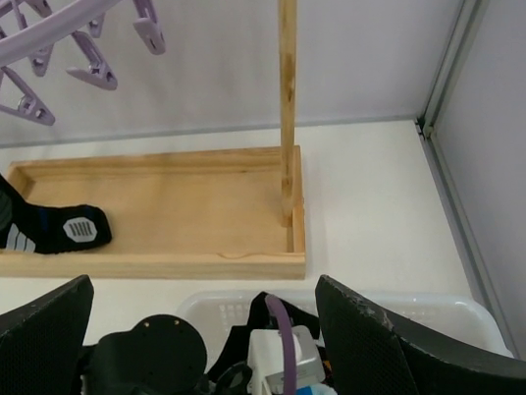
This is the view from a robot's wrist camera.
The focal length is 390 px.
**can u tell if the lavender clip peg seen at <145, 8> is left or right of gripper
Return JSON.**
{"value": "left"}

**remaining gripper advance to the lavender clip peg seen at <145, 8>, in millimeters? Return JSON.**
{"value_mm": 262}

